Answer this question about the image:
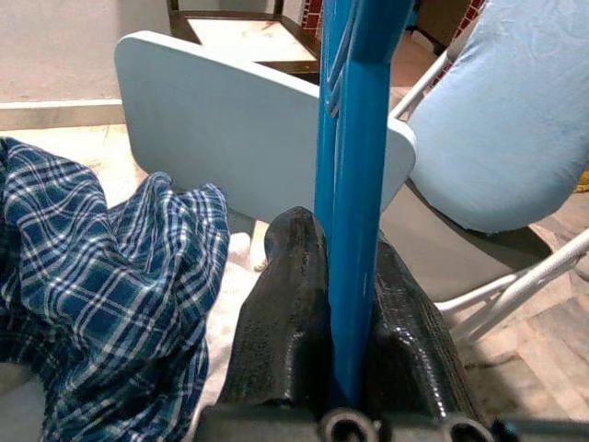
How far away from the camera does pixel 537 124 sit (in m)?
0.55

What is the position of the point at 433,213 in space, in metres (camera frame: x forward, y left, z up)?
(0.664, -0.245, 0.008)

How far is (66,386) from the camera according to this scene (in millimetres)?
193

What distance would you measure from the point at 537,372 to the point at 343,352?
1.13 metres

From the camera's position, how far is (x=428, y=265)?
1.905 feet

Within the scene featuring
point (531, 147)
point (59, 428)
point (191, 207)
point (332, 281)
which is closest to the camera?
point (332, 281)

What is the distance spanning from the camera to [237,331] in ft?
0.20

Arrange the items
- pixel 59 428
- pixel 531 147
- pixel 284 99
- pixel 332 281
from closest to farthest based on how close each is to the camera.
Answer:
pixel 332 281
pixel 59 428
pixel 284 99
pixel 531 147

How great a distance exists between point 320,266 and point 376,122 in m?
0.03

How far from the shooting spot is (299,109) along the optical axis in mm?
388

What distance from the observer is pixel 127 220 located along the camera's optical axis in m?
0.26

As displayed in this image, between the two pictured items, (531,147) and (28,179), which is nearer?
(28,179)

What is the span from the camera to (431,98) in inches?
26.81

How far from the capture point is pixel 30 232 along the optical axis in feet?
0.69

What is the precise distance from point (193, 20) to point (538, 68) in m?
0.82

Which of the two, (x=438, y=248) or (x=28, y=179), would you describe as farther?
(x=438, y=248)

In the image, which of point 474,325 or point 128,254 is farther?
point 474,325

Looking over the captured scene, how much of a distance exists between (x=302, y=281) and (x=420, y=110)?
0.71m

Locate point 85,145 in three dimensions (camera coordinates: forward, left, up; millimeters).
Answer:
(1195, 668, 231)

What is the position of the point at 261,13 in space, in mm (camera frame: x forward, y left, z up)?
(1116, 97, 608)

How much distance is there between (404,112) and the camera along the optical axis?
77.5 centimetres

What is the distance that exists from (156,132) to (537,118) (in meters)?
0.54

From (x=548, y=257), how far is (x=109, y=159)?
1172mm
